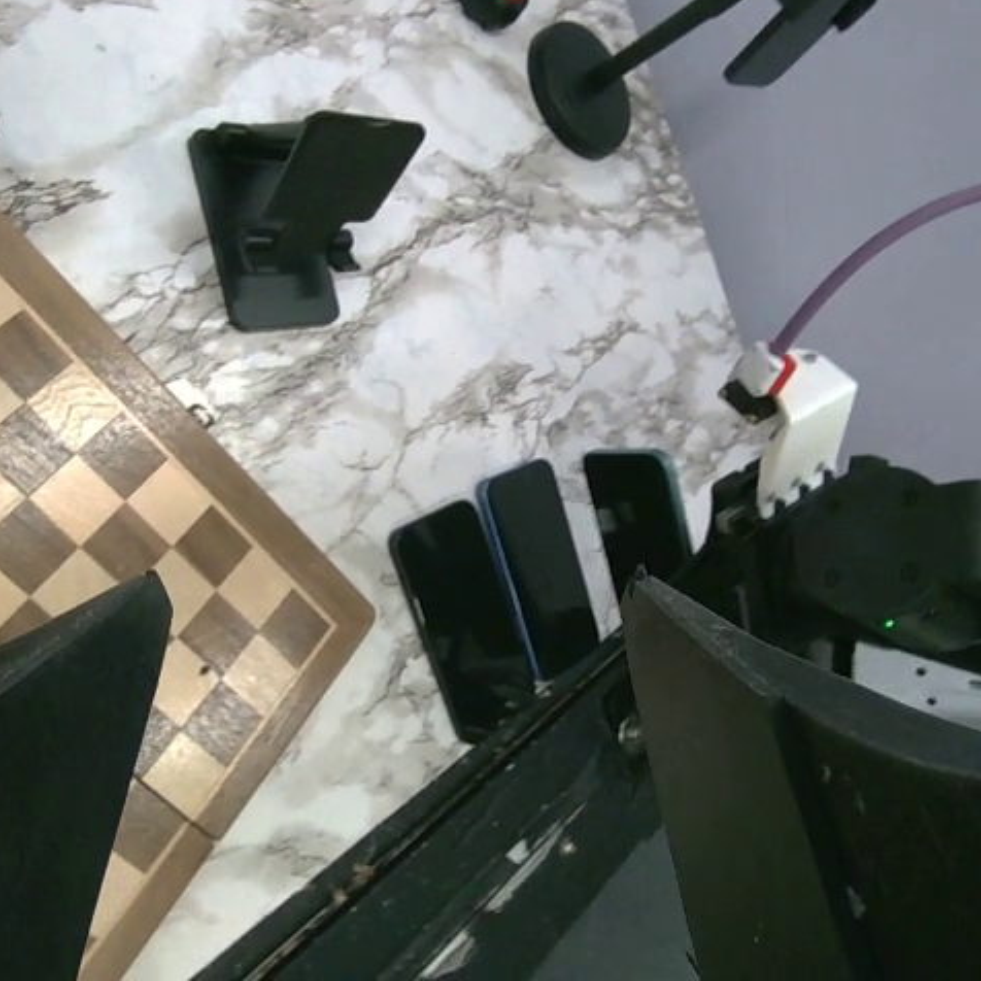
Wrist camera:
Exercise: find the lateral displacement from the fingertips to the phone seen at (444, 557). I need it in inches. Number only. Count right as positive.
+0.7

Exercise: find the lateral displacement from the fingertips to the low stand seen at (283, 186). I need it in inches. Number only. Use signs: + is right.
-2.5

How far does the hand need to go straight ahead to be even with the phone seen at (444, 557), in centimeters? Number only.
21.6

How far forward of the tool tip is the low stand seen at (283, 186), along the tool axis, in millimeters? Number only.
280

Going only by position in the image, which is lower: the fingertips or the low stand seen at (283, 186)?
the fingertips

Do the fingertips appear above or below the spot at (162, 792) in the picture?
above

